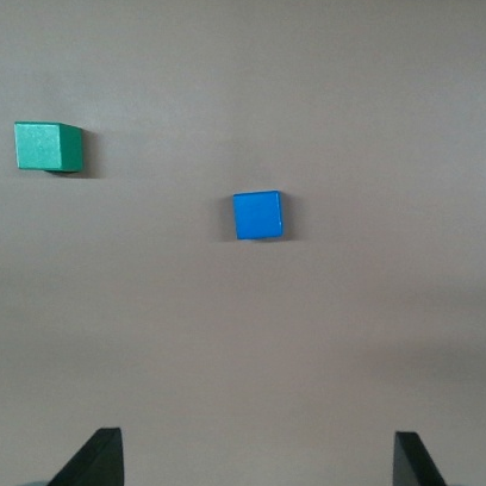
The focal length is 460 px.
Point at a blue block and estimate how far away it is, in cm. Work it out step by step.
Location: (257, 207)
Edges: (256, 192), (260, 239)
Apparent size = sqrt((260 - 256)^2 + (239 - 192)^2) = 47 px
Actual size ≈ 5.0 cm
Depth = focal length * actual size / apparent size = 460 * 5.0 / 47 = 48.9 cm
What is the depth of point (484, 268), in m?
0.561
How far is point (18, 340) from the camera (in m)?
0.583
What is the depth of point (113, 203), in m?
0.549
